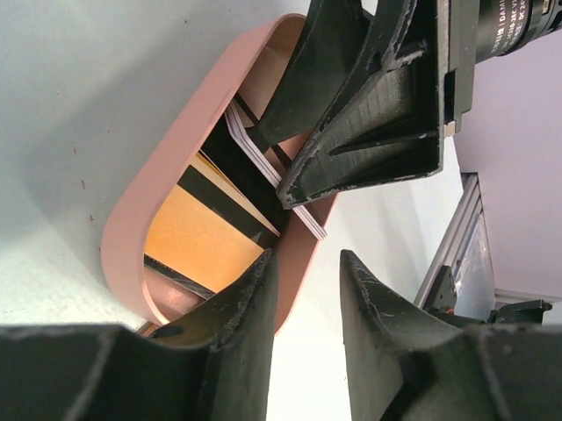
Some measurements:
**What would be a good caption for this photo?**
A black gripper reaches into a pink bin of flat items.

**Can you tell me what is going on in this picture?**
A black robot gripper is reaching into a pinkish, round-cornered container holding flat orange and black pieces and a thin white strip, all on a pale surface.

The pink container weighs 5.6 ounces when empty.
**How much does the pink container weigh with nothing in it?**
5.6 ounces

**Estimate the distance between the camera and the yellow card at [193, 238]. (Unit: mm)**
192 millimeters

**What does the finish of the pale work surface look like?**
It is mostly plain and light grey, with small dark specks scattered over it.

